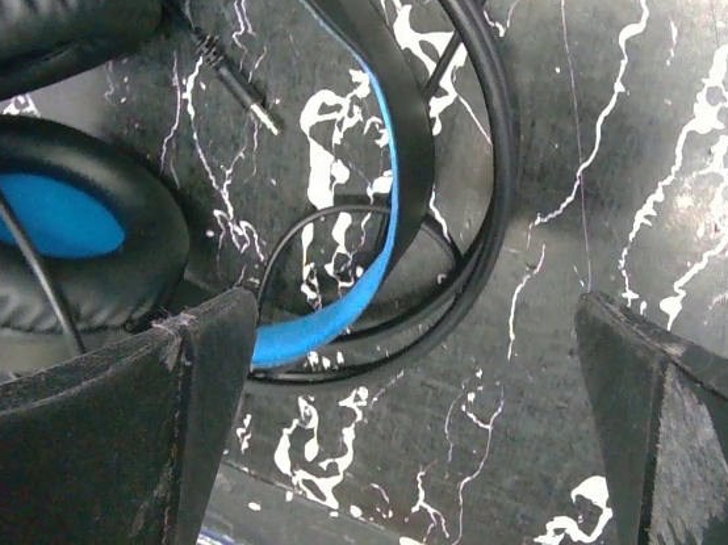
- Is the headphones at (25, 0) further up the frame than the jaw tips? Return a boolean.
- True.
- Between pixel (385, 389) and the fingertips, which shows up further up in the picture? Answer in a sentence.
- In the picture, the fingertips appear further up.
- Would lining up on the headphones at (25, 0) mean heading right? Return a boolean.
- False
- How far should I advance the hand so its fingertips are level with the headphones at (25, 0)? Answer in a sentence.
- Moving straight along its axis, the tool tip reaches the level of the headphones at (25, 0) after 61 millimeters.
